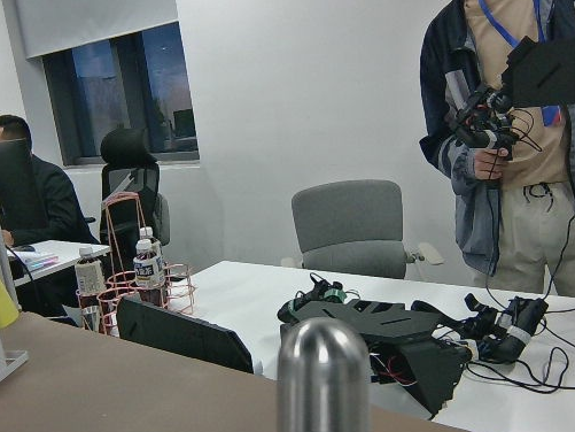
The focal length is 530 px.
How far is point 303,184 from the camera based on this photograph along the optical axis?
2831 mm

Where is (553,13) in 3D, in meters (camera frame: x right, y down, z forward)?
(0.612, -0.467, 1.235)

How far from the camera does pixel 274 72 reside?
2744 mm

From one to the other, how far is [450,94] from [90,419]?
3.723ft

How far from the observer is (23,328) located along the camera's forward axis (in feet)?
3.537

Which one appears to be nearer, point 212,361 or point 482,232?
point 212,361

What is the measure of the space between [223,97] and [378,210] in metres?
1.283

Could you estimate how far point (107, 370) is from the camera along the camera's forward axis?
0.864 meters

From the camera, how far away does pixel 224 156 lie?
3058 millimetres

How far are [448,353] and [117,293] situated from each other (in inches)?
30.07

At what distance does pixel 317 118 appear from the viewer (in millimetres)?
2688

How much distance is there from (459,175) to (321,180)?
1.382m

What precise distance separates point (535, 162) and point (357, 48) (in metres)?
1.341

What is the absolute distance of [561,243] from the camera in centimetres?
139.4

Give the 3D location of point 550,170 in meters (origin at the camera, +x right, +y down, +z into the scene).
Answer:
(0.662, -0.114, 1.353)

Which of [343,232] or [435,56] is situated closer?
[435,56]

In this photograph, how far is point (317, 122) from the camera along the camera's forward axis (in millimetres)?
2692

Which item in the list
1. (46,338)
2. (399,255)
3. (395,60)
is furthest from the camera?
(395,60)

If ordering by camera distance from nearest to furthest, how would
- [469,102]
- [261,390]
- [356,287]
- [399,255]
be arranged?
[261,390] → [469,102] → [356,287] → [399,255]

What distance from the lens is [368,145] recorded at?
2.584 meters

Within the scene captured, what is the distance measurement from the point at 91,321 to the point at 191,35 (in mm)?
2225

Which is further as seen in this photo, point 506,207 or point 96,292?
point 506,207

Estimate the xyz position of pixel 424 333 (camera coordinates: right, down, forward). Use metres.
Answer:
(0.212, 0.183, 0.829)
